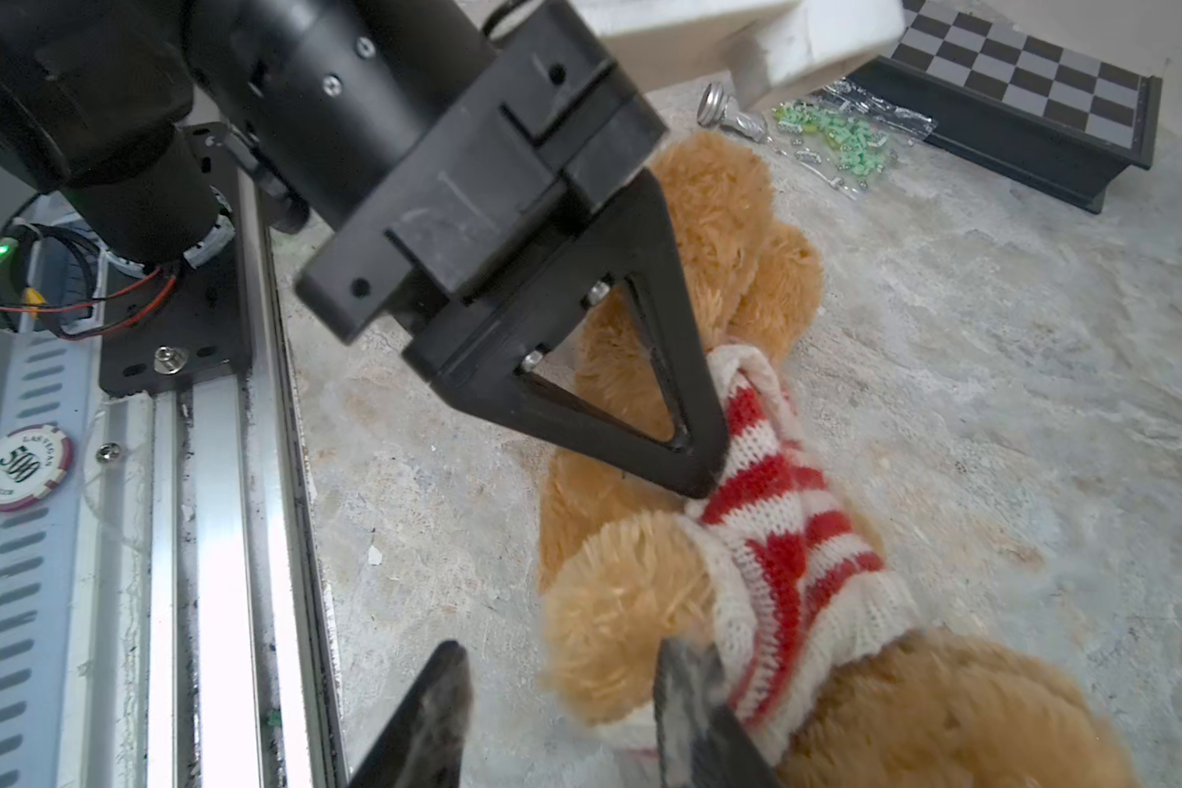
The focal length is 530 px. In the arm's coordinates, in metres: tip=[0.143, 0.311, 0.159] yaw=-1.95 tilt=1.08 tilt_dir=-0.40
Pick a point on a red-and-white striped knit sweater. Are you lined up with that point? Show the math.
Red-and-white striped knit sweater: at (809, 599)
Spot straight below the gripper: (530, 726)
Gap right in the image ~ 0.066 m
Gap up in the image ~ 0.018 m
Image right, in the arm's axes = (cos(yaw), sin(yaw)) = (cos(-1.95), sin(-1.95)) = (-0.370, -0.929)
Image up, in the arm's axes = (-sin(yaw), cos(yaw)) = (0.929, -0.370)
Move = gap right * image right + gap up * image up = 0.066 * (-0.370, -0.929) + 0.018 * (0.929, -0.370) = (-0.008, -0.068) m
New position = tip + move = (0.143, 0.311) + (-0.008, -0.068) = (0.135, 0.243) m
Length of the move = sqrt((-0.008)**2 + (-0.068)**2) = 0.068 m
Lined up (within 0.02 m)? 0.068 >= 0.02, so no
